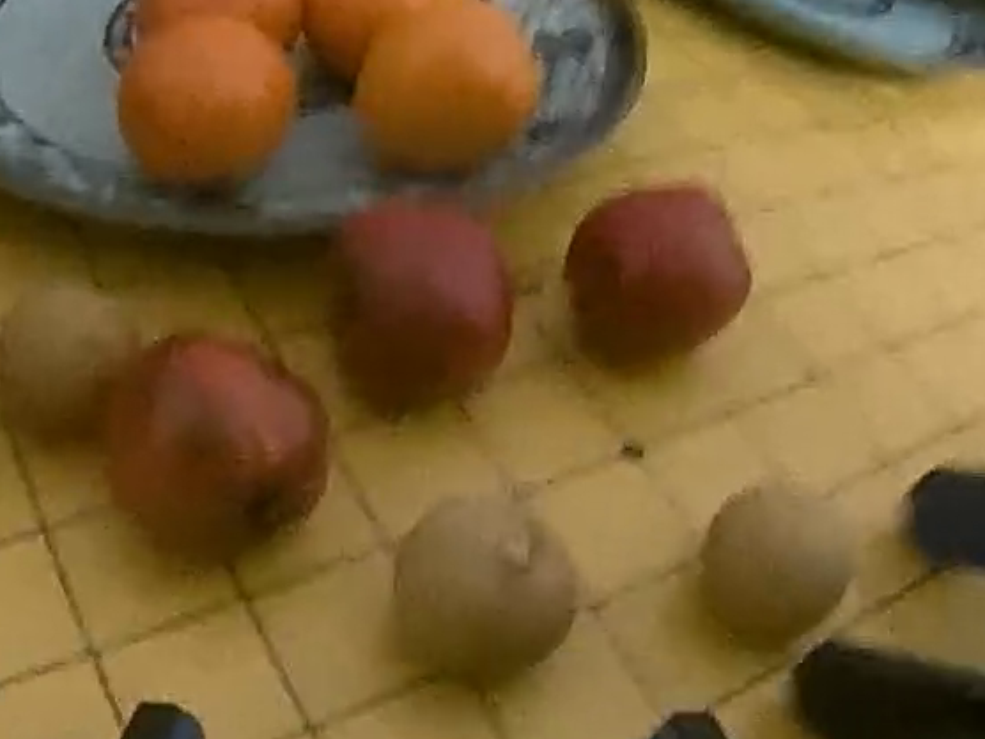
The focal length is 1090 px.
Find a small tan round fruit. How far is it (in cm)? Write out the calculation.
Location: (486, 592)
Endpoints: (485, 495), (485, 683)
Size in the image = 683 - 495 = 188 px
Real size: about 2.5 cm
Distance from the camera = focal length * real size / size in the image = 1090 * 2.5 / 188 = 14.5 cm
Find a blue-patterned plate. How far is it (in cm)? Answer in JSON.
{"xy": [4, 9], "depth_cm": 22.8}
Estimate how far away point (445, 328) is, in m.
0.162
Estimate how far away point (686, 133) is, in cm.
24.5
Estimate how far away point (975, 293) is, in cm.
22.8
